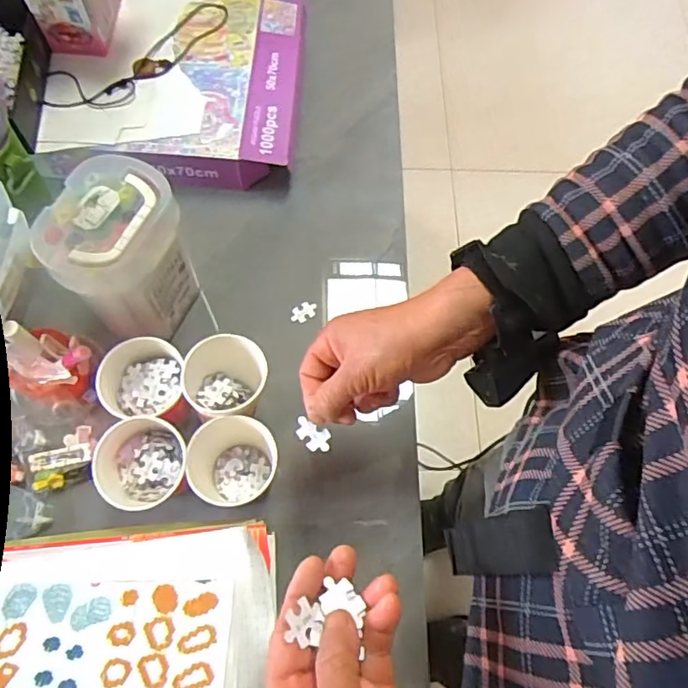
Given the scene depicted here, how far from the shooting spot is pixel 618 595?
22.6cm

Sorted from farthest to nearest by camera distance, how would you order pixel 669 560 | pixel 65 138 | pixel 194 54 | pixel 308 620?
pixel 194 54 → pixel 65 138 → pixel 308 620 → pixel 669 560

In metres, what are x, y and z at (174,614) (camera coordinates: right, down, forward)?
(-0.114, 0.183, 0.381)

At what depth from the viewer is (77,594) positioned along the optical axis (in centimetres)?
38.9

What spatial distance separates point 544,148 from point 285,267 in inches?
47.89

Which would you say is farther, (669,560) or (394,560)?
(394,560)

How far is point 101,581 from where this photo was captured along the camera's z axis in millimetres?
394

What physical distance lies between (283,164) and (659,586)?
1.718 ft

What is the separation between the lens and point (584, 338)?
42.2 cm

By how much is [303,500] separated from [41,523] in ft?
0.75

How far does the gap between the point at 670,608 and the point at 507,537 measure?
11.4 cm

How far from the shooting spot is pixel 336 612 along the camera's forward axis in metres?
0.30

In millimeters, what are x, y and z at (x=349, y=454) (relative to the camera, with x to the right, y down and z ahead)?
(5, 107, 547)

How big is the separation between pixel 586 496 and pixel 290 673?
0.17 metres

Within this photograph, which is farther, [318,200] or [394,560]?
[318,200]

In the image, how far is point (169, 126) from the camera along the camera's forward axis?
612 millimetres

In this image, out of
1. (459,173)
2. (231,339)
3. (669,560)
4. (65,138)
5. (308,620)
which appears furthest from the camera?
(459,173)

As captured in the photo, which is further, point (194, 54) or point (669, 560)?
point (194, 54)

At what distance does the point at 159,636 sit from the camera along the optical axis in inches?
14.73

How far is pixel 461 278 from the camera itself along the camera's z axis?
370 millimetres

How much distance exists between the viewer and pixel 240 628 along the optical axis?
381mm

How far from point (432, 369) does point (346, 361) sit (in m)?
0.06

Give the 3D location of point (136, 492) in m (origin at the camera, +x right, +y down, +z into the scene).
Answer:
(-0.171, 0.122, 0.466)
